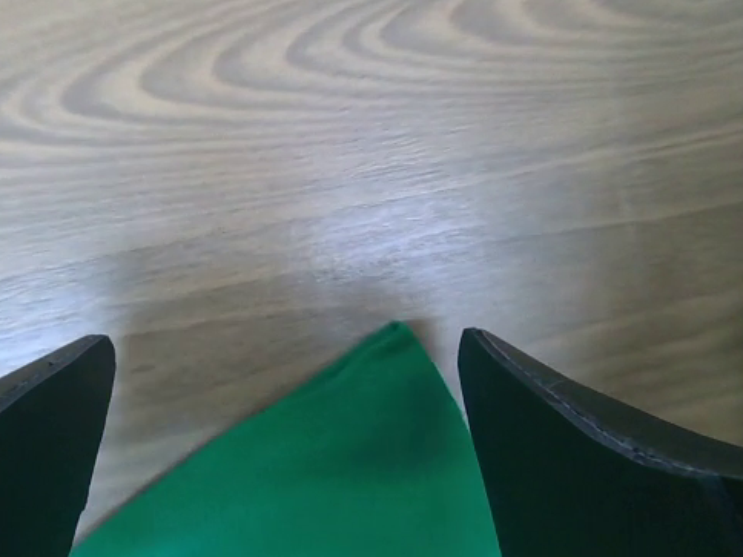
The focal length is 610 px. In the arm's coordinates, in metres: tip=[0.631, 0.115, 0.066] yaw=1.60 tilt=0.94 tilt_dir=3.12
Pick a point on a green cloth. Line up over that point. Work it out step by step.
Green cloth: pixel (335, 513)
Going straight down, the gripper lands at: (282, 342)
Offset right in the image ≈ 0.015 m
Offset up in the image ≈ -0.047 m
Image right, in the arm's axes = (cos(yaw), sin(yaw)) = (cos(1.60), sin(1.60)) = (-0.029, 1.000)
Image up, in the arm's axes = (-sin(yaw), cos(yaw)) = (-1.000, -0.029)
Move = offset right × image right + offset up × image up = 0.015 × (-0.029, 1.000) + (-0.047) × (-1.000, -0.029) = (0.047, 0.016) m
New position = tip + move = (0.631, 0.115) + (0.047, 0.016) = (0.678, 0.131) m
Distance to move = √(0.047² + 0.016²) = 0.050 m
Lined up already (within 0.02 m)? 0.050 ≥ 0.02, so no
